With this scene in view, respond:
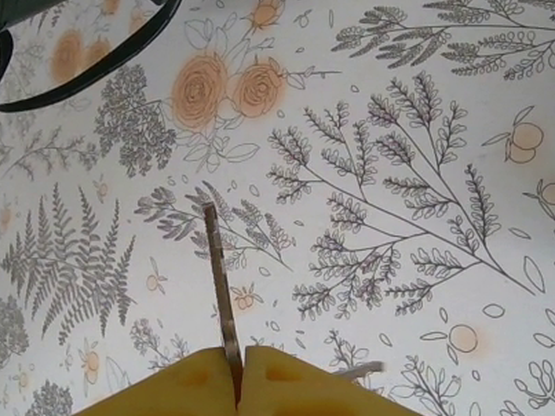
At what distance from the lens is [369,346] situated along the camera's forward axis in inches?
8.14

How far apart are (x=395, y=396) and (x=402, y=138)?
0.306 feet

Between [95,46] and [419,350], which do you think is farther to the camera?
[95,46]

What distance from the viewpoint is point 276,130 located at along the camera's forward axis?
0.244 meters

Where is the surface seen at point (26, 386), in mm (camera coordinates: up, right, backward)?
(-118, -165, -348)

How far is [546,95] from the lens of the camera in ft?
0.586

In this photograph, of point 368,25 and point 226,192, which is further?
point 226,192

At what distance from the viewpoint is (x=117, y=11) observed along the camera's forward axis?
333 millimetres

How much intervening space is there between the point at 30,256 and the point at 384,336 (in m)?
0.265

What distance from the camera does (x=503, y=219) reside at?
0.600ft

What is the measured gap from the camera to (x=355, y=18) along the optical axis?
0.736ft

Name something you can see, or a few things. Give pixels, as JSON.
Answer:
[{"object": "key", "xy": [221, 281]}]

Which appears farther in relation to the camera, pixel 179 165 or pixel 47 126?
pixel 47 126

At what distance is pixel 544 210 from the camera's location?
176 mm

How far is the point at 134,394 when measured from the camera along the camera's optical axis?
0.075 m

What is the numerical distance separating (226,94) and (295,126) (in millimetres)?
48

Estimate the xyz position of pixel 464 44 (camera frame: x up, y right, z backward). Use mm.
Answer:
(59, 67, -196)

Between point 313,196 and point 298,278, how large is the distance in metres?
0.035
